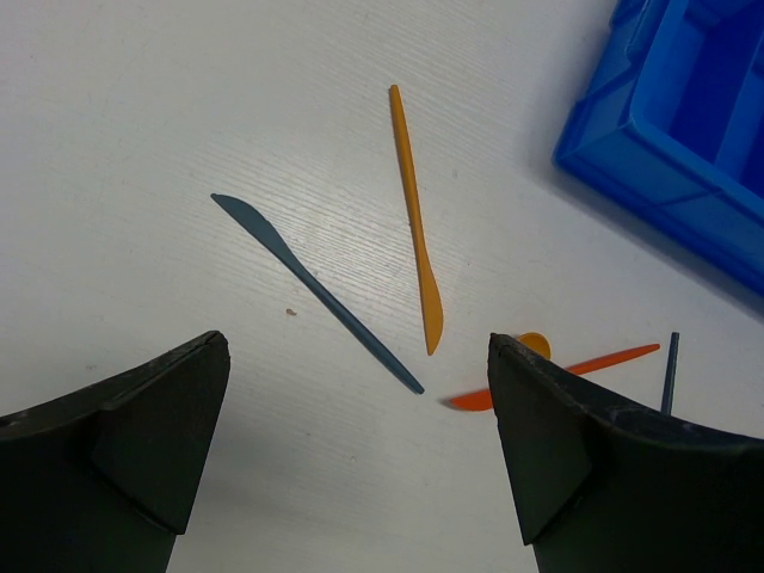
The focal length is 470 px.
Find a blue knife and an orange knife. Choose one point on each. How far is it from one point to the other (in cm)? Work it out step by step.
Blue knife: at (318, 290), depth ≈ 30.8 cm
Orange knife: at (416, 216), depth ≈ 32.6 cm
Gap across the image ≈ 8.3 cm
Depth gap = 32.6 - 30.8 = 1.8 cm
Total distance = √(gap across the image² + depth gap²) = √(8.3² + 1.8²) = 8.5 cm
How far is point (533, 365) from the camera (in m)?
0.110
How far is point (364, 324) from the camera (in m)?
0.315
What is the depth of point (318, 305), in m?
0.308
